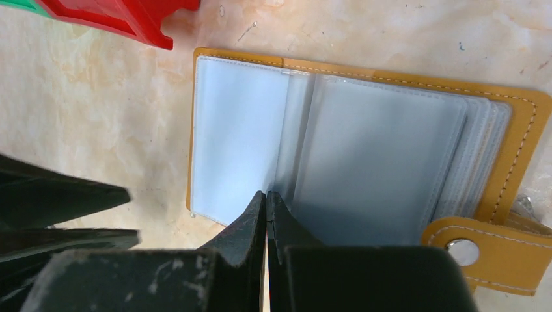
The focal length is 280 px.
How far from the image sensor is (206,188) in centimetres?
17.1

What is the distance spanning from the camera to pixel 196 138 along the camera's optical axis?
168mm

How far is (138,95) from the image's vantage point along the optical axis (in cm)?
21.0

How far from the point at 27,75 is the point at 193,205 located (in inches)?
11.51

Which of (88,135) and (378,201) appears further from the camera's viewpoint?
(88,135)

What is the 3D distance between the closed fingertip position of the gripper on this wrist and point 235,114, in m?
0.048

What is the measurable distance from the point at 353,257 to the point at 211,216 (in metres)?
0.153

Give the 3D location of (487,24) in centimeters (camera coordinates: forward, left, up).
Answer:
(9.8, -7.4, 4.7)

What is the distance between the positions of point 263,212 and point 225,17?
0.113 m

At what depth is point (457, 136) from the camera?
10.4 centimetres

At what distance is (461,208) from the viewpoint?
10.7cm

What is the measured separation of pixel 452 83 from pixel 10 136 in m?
0.503

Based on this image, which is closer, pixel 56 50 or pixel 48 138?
pixel 56 50

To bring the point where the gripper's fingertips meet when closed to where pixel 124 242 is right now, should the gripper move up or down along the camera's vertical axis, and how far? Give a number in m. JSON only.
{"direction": "down", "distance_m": 0.033}

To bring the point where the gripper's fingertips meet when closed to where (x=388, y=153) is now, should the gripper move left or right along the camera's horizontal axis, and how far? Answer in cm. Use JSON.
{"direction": "right", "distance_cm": 5.1}

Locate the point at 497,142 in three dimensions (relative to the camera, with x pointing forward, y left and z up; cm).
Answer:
(9.9, -7.9, 0.5)

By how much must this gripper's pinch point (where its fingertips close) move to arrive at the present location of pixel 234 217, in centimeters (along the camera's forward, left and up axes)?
(1.7, 2.0, -1.5)

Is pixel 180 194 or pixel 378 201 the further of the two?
pixel 180 194

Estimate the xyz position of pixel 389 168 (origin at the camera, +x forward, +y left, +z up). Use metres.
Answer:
(0.118, -0.048, -0.005)

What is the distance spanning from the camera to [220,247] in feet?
0.253

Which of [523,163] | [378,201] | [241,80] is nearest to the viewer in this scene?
[523,163]

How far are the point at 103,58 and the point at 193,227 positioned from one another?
0.520 ft

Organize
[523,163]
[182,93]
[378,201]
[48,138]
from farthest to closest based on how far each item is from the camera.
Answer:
[48,138]
[182,93]
[378,201]
[523,163]

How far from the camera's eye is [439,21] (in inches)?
4.13

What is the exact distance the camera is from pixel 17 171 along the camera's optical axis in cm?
15.6

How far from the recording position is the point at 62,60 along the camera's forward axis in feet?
0.874

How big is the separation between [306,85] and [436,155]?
63 millimetres
